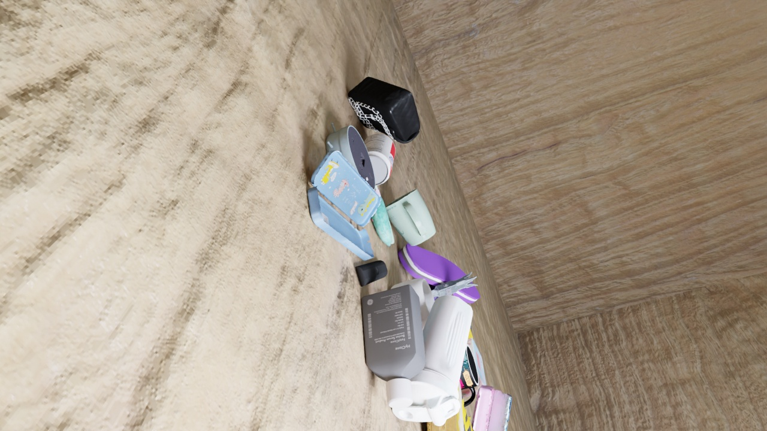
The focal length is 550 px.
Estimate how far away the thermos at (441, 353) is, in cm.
89.8
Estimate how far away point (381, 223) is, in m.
1.060
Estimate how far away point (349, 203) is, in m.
0.846
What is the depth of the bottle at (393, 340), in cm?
81.6
